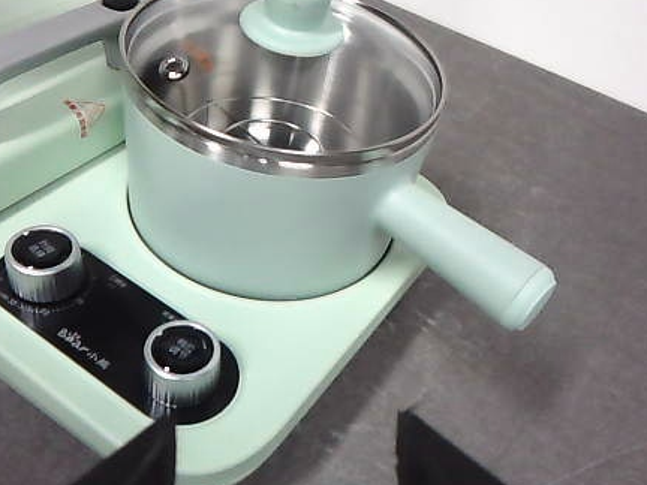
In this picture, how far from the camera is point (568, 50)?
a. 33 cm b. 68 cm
b. 68 cm
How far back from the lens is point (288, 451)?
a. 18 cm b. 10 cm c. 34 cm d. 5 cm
c. 34 cm
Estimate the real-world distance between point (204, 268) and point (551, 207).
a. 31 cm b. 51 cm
a. 31 cm
